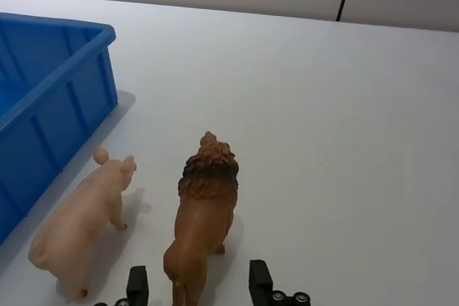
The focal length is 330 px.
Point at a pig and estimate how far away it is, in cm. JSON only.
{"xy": [85, 220], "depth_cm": 18.1}
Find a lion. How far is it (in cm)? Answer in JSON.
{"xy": [204, 211], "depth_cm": 16.8}
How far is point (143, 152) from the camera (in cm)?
28.5
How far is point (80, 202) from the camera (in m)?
0.186
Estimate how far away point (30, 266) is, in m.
0.213
